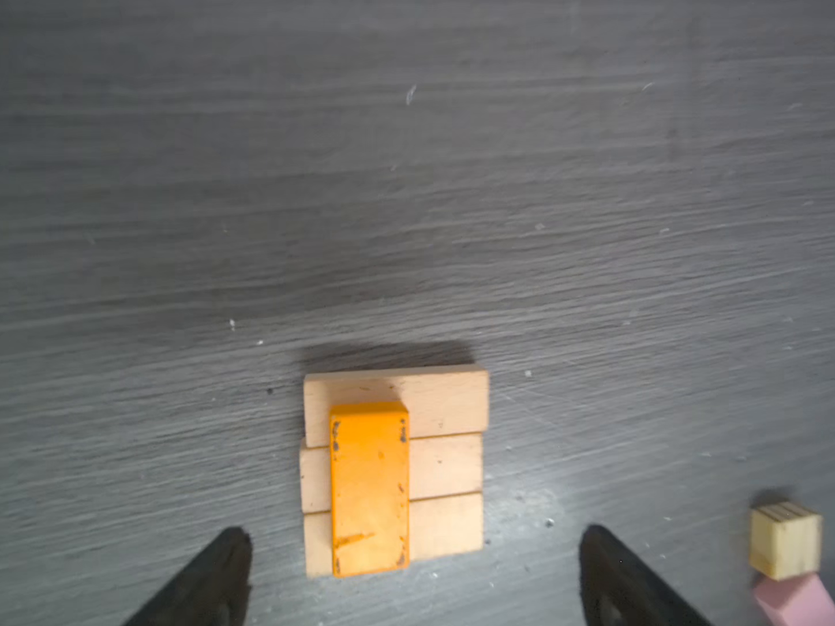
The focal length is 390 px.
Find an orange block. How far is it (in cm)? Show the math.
Pixel: (367, 426)
Opposite edges: (369, 403), (370, 572)
Apparent size = sqrt((370 - 369)^2 + (572 - 403)^2) = 169 px
Physical size: about 5.9 cm
Depth = focal length * physical size / apparent size = 390 * 5.9 / 169 = 13.6 cm
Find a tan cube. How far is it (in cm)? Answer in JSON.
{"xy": [786, 529], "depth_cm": 20.1}
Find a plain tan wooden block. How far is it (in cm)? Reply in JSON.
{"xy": [444, 394], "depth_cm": 15.8}
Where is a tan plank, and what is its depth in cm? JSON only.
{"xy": [444, 520], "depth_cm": 16.3}
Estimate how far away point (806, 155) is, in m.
0.202
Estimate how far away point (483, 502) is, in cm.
18.2
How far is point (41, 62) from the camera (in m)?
0.136
